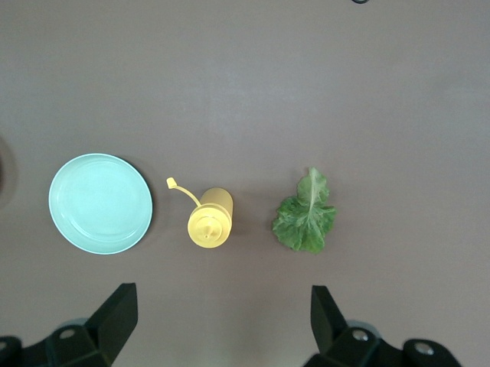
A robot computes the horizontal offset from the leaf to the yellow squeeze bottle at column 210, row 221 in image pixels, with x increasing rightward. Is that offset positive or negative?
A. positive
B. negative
B
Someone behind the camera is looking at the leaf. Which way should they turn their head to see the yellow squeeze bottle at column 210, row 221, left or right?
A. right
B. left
B
